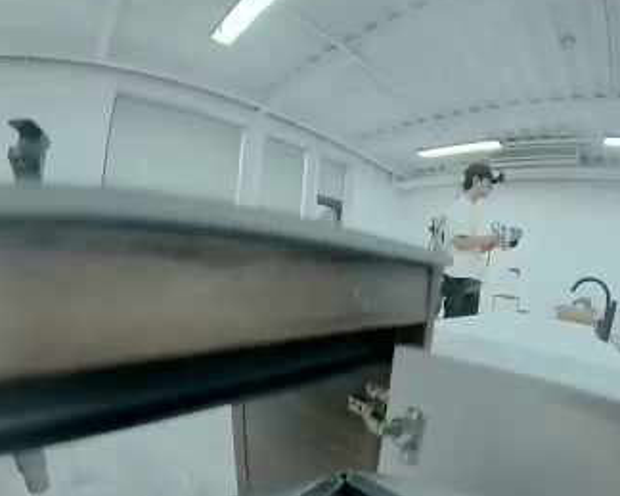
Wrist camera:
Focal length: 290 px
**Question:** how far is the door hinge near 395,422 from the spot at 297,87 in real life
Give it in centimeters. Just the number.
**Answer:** 350.7

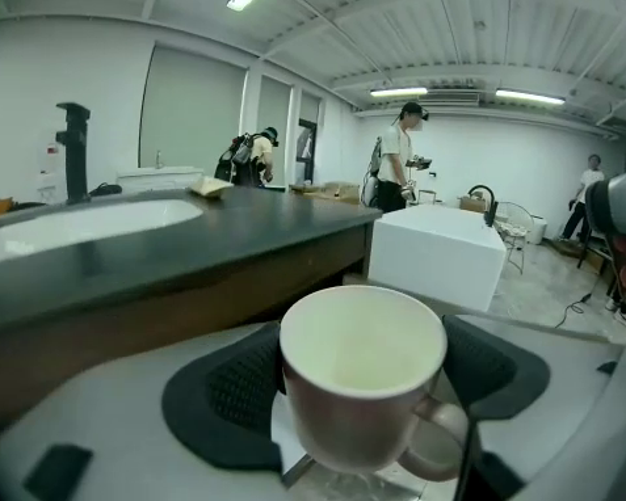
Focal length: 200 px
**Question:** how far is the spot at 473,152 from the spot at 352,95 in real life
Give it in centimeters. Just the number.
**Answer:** 322.5

